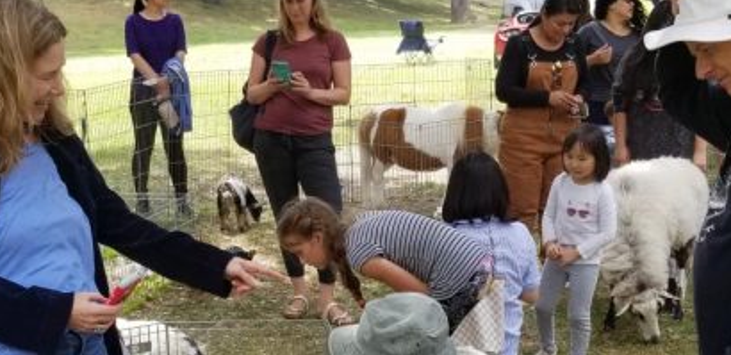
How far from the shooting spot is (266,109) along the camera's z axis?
22.0 ft

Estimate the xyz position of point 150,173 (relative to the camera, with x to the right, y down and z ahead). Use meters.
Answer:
(-1.91, -0.03, 10.14)

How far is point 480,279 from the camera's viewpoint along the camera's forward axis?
4.70m

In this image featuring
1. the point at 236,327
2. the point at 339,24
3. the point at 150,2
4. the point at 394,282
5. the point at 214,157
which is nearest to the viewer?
the point at 394,282

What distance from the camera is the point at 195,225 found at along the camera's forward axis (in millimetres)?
9604

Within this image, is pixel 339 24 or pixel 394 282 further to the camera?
pixel 339 24

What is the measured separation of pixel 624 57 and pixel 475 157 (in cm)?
245

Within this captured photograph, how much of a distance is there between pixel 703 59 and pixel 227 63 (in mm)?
23527

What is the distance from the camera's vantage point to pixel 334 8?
49178 mm

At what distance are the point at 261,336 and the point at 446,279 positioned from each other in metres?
2.11

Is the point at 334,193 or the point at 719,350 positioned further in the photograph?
the point at 334,193

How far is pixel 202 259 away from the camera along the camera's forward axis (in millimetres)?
3384

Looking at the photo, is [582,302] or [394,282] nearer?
[394,282]

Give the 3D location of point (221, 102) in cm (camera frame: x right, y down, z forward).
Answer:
(-197, -102, 1571)

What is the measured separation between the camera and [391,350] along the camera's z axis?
2.94 meters

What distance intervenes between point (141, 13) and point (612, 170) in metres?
4.17

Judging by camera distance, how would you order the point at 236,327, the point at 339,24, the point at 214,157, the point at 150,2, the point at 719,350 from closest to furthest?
the point at 719,350 < the point at 236,327 < the point at 150,2 < the point at 214,157 < the point at 339,24

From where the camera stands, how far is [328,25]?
6803 mm

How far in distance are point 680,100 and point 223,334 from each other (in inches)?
136

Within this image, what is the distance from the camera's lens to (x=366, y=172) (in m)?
10.4

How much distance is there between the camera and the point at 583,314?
599 centimetres

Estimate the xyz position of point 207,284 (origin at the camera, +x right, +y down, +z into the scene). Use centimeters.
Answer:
(-47, 32, 336)

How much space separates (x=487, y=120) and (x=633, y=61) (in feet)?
10.8
